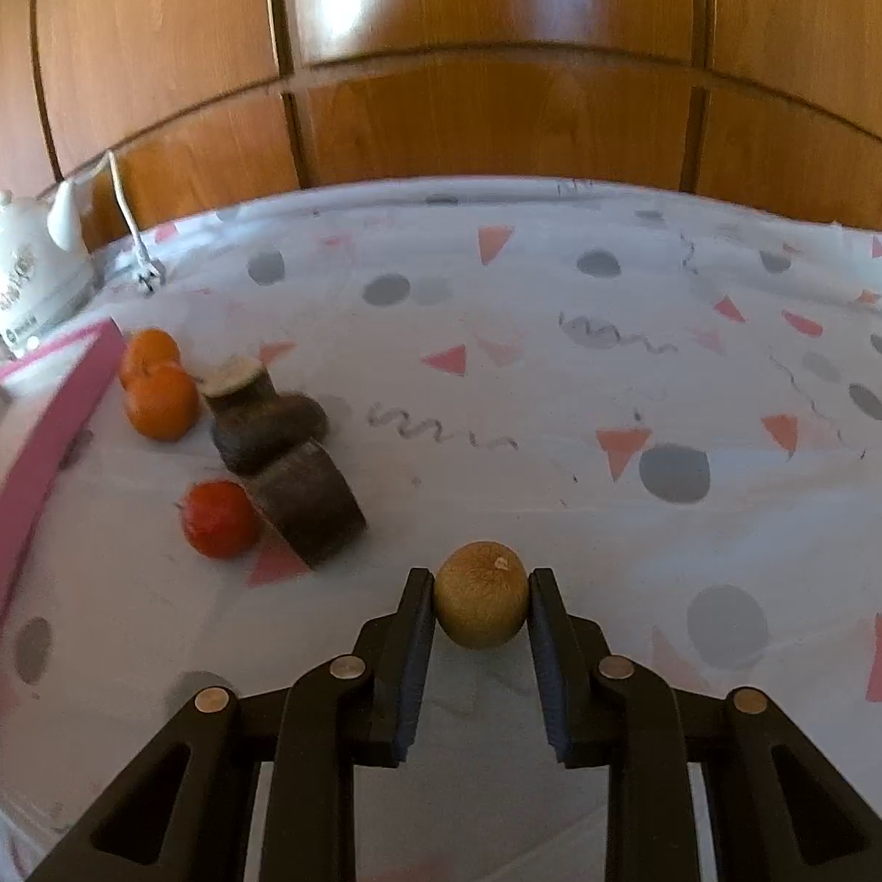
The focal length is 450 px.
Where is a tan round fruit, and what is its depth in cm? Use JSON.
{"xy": [479, 592], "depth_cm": 10.7}
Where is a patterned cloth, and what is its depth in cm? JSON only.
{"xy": [728, 417], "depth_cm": 18.7}
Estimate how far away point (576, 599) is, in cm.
13.5
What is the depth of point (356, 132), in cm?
34.0
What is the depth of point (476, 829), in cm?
8.8
